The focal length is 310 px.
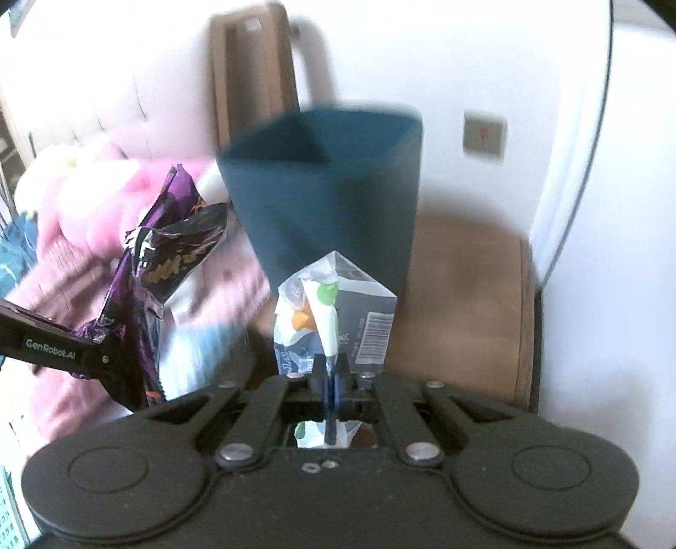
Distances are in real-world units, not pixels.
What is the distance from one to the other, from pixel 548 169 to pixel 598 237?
0.21 meters

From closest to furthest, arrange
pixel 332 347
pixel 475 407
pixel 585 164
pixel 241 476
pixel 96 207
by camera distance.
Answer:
pixel 241 476 < pixel 475 407 < pixel 332 347 < pixel 585 164 < pixel 96 207

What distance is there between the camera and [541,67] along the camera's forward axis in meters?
0.35

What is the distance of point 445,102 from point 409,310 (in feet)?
1.26

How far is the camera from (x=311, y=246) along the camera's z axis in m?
0.34

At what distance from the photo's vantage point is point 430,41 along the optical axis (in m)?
0.40

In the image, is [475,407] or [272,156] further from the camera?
[272,156]

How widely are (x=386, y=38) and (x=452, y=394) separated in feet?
1.92

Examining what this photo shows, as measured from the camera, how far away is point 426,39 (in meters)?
0.40

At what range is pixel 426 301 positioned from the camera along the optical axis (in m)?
0.52

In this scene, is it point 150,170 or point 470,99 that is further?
point 150,170

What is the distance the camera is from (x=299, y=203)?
0.29m

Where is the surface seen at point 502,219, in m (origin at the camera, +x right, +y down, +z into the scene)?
(0.364, -0.146, 0.604)

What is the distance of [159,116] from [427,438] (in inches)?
31.75

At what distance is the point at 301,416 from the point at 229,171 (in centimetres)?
28.6

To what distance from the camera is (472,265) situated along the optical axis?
56.2 centimetres

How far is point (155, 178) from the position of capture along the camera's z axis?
0.56 metres

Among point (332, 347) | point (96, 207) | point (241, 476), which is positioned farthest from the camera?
point (96, 207)

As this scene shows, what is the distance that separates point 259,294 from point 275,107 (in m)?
0.35

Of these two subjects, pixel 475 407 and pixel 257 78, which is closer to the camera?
pixel 475 407

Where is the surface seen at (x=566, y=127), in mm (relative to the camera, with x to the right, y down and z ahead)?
(396, -272, 377)

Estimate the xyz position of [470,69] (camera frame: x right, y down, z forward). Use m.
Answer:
(0.236, -0.376, 0.413)

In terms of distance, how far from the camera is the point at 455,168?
571mm
